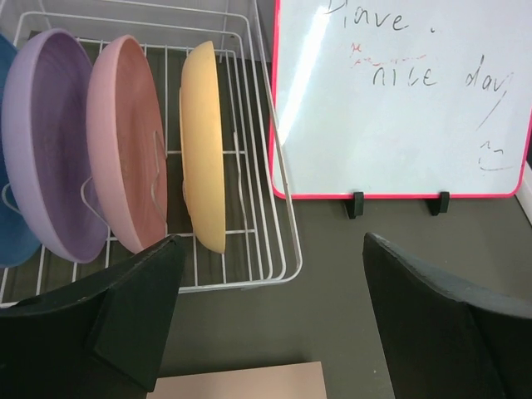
How far forward until the jaws are level with the blue plate at x=19, y=244? No need to be exact. Reply in plain English.
Answer: Approx. 7 cm.
Where is the lavender plate at x=45, y=93 left-right relative to the gripper fingers, and how far? No need to be exact. Reply in plain English.
Answer: Approximately 19 cm to the left.
Quick one: lateral offset from the jaws to the blue plate at x=19, y=244? No need to be exact. Reply in plain English.
Answer: Roughly 23 cm to the left for the blue plate at x=19, y=244.
From the camera, how far is the lavender plate at x=45, y=93? No need to be exact. Reply in plain English.
Answer: Roughly 26 cm.
